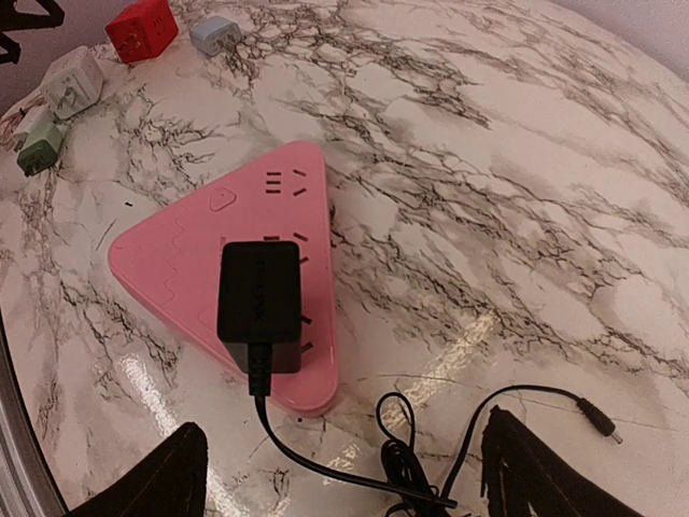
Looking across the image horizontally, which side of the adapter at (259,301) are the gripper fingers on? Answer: right
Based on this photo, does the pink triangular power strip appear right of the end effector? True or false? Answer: false
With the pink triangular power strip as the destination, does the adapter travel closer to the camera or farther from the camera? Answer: farther
